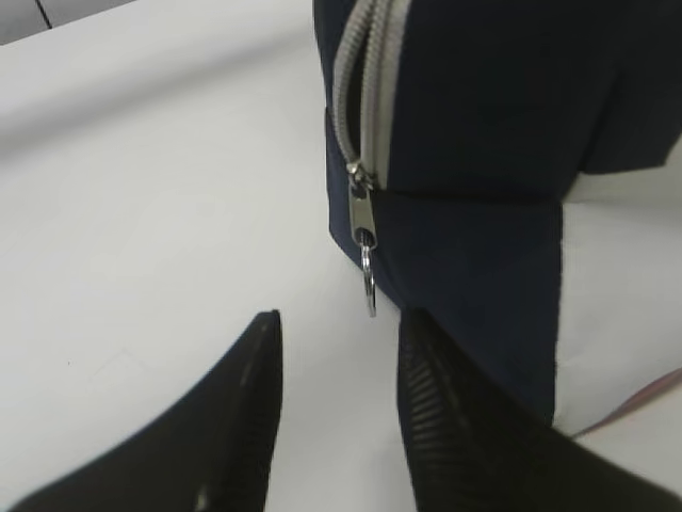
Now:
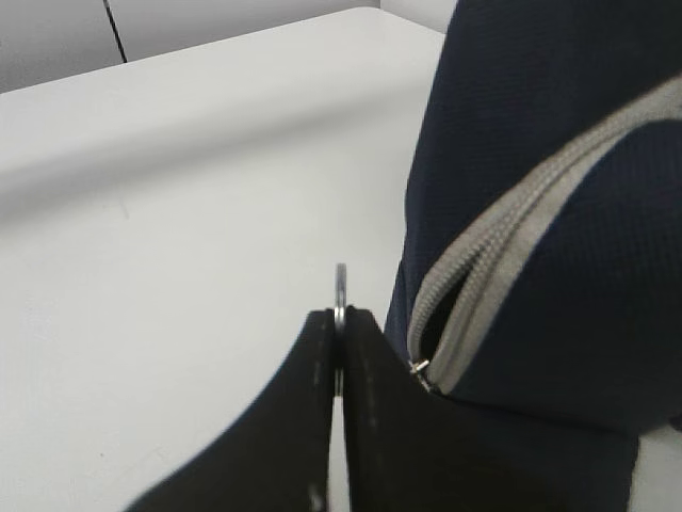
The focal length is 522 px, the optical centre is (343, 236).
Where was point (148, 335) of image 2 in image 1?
[103, 258]
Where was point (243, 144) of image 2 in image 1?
[179, 83]
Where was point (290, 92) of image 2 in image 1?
[222, 31]
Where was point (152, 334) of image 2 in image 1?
[107, 257]
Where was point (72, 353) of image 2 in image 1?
[28, 285]
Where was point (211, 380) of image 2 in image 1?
[171, 285]
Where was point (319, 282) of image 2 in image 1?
[269, 189]
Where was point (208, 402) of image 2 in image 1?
[170, 304]
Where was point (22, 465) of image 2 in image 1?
out of view
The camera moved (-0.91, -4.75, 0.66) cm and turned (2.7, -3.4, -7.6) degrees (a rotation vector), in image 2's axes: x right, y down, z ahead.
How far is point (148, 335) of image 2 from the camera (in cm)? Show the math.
Same point in image 1: (103, 258)
Lens distortion: small
With the camera's turn undone = (103, 258) rotated by (-2.7, 3.4, 7.6) degrees = (137, 253)
Parallax in y = 253 - 335 = -82 px
Pixels from centre = 253 - 236 = 17 px
Depth = (focal length * move down - pixels from centre * move ahead) / parallax = (522 * (-4.75) - 17 * 0.66) / (-82) = (-2479.5 - 11.22) / (-82) = -2490.72 / (-82) = 30.4 cm
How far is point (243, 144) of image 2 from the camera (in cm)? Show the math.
Same point in image 1: (179, 83)
Lens distortion: small
With the camera's turn undone = (179, 83) rotated by (-2.7, 3.4, 7.6) degrees = (234, 94)
Parallax in y = 94 - 144 = -50 px
Pixels from centre = 94 - 236 = -142 px
Depth = (focal length * move down - pixels from centre * move ahead) / parallax = (522 * (-4.75) - (-142) * 0.66) / (-50) = (-2479.5 - (-93.72)) / (-50) = -2385.78 / (-50) = 47.7 cm
